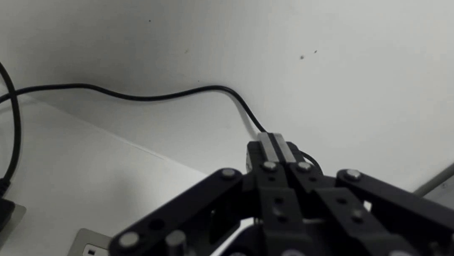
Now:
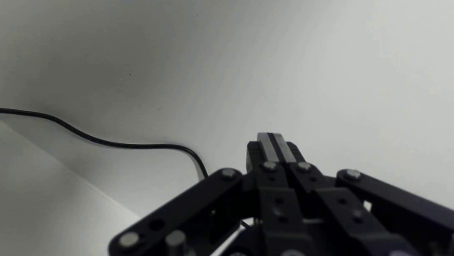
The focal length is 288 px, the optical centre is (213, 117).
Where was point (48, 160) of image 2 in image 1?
[93, 130]
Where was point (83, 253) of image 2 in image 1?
[149, 204]
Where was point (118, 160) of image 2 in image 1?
[159, 115]
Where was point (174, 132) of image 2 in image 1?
[206, 72]
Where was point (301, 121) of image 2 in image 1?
[336, 28]
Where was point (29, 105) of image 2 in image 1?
[62, 78]
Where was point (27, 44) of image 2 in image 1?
[44, 14]
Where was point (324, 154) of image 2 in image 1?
[367, 59]
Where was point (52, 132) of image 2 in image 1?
[90, 101]
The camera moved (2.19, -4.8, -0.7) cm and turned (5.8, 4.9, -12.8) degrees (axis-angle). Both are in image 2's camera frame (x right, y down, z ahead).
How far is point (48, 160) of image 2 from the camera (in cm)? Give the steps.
In image 1: (93, 130)
Lens distortion: small
With the camera's turn undone = (93, 130) rotated by (-5.8, -4.9, 12.8) degrees = (59, 129)
Shift in y = 129 − 160 = -31 px
Pixels from centre = 129 − 117 = 12 px
Depth = (focal length × move down − pixels from centre × move ahead) ÷ shift = (288 × (-4.8) − 12 × (-0.7)) ÷ (-31) = (-1382.4 − (-8.4)) ÷ (-31) = -1374 ÷ (-31) = 44.3 cm
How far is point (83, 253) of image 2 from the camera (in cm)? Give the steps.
In image 1: (149, 204)
Lens distortion: small
With the camera's turn undone = (149, 204) rotated by (-5.8, -4.9, 12.8) degrees = (98, 219)
Shift in y = 219 − 253 = -34 px
Pixels from centre = 219 − 117 = 102 px
Depth = (focal length × move down − pixels from centre × move ahead) ÷ shift = (288 × (-4.8) − 102 × (-0.7)) ÷ (-34) = (-1382.4 − (-71.4)) ÷ (-34) = -1311 ÷ (-34) = 38.6 cm
